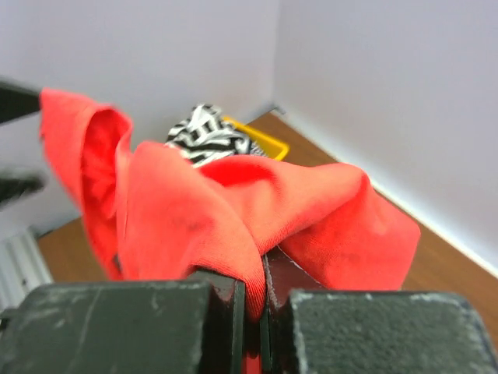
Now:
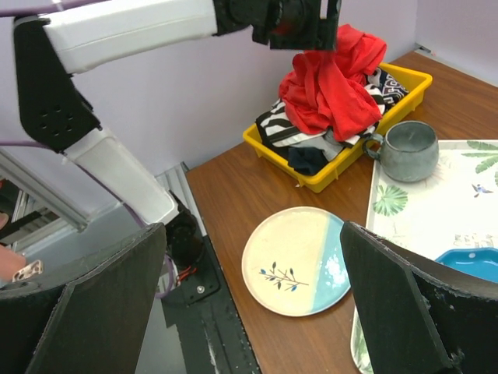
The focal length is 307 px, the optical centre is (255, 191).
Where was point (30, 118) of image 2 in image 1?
moved
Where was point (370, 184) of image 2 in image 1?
hidden
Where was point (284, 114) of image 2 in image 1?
hidden
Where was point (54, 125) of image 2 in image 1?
moved
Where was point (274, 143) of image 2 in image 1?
hidden
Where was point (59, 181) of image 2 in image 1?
out of view
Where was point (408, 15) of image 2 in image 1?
[266, 82]
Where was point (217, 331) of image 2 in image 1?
out of view
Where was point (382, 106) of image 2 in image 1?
hidden
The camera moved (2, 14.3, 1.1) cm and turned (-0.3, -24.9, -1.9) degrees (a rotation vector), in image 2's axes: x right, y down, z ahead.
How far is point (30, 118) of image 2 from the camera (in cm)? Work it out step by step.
Match in image 1: it moved, so can't triangulate
Depth ~ 31.7 cm
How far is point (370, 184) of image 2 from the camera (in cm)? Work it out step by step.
Match in image 1: hidden, so can't triangulate
Depth ~ 60.3 cm
